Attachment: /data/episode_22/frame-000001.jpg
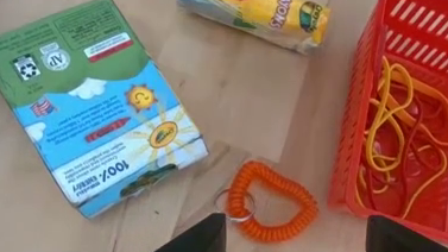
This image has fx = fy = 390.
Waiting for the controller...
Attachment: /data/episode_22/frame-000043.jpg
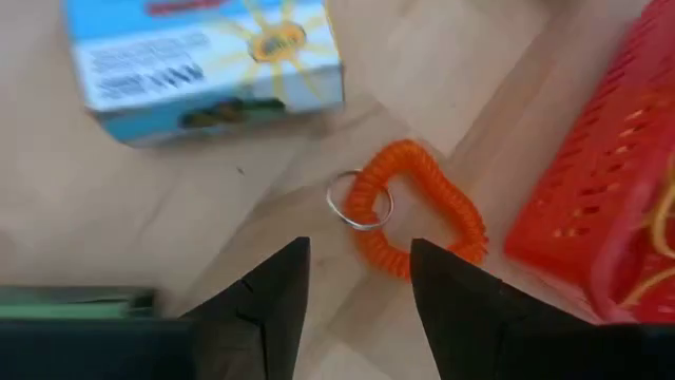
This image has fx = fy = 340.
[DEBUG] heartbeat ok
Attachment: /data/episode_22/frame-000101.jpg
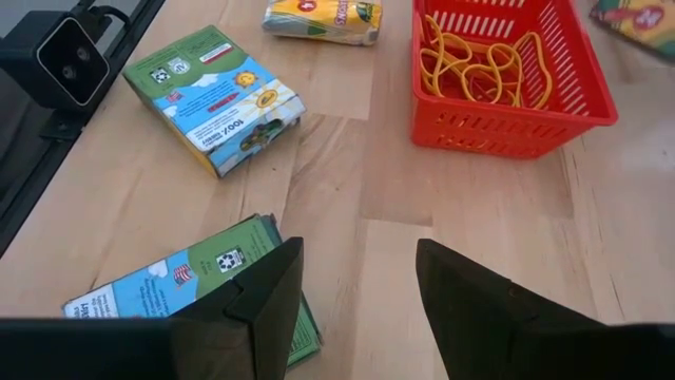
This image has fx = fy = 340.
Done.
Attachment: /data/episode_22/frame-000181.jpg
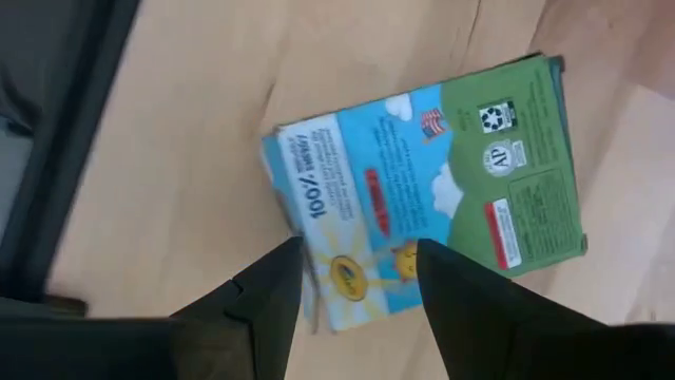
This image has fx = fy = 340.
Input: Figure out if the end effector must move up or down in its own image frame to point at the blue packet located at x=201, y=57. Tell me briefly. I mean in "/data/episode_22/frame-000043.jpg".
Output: Direction: up.
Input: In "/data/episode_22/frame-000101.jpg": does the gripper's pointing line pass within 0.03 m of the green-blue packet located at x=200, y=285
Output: no
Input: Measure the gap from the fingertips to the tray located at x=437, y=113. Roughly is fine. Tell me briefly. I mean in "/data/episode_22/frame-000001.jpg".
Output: Close to 0.21 m.
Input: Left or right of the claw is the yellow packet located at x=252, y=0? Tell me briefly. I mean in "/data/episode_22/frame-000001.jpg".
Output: Left, no doubt.
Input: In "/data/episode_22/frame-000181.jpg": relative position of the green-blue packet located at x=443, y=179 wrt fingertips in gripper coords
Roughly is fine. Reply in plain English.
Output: 0.03 m right, 0.02 m up and 0.01 m forward, relative to the hand.
